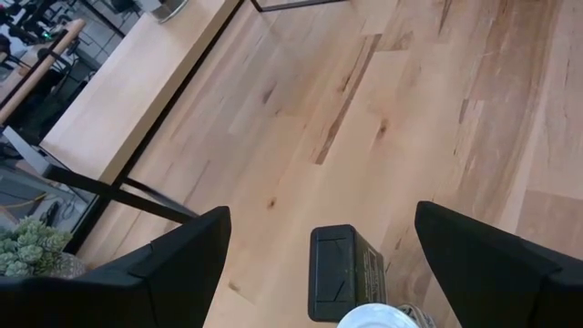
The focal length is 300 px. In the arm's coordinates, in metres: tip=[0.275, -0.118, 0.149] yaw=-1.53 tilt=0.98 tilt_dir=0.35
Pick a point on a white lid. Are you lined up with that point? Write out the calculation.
White lid: pixel (377, 313)
Where the gripper would land if lowered straight down: (391, 288)
Offset right in the image ≈ 0.006 m, after correcting for the viewing angle (in raw pixels, the point is left of the landing spot)
Offset up in the image ≈ -0.028 m
Image right, in the arm's axes = (cos(yaw), sin(yaw)) = (cos(-1.53), sin(-1.53)) = (0.041, -0.999)
Image up, in the arm's axes = (-sin(yaw), cos(yaw)) = (0.999, 0.041)
Move = offset right * image right + offset up * image up = 0.006 * (0.041, -0.999) + (-0.028) * (0.999, 0.041) = (-0.028, -0.007) m
Goal = tip + move = (0.275, -0.118) + (-0.028, -0.007) = (0.247, -0.125) m
Length of the move = sqrt((-0.028)^2 + (-0.007)^2) = 0.029 m
Lined up (within 0.02 m)? 0.029 >= 0.02, so no
